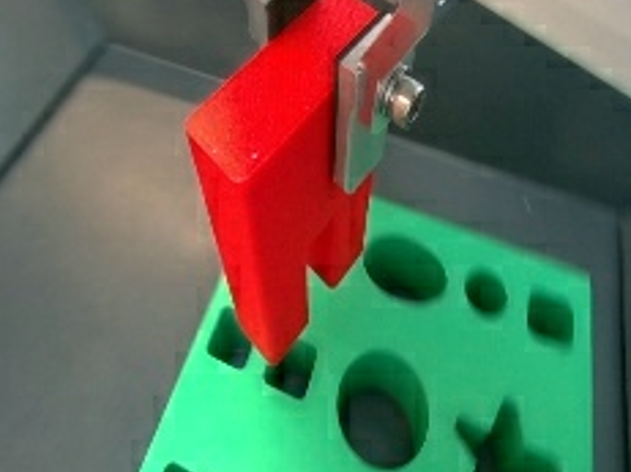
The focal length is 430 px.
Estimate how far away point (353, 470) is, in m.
0.23
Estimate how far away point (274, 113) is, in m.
0.12
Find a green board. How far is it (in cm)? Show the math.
Pixel: (476, 342)
Edges: (178, 384), (591, 384)
Apparent size = 591 - 178 = 413 px
Physical size ≈ 24.3 cm
Distance = focal length * physical size / apparent size = 430 * 24.3 / 413 = 25.3 cm
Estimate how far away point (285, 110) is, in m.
0.12
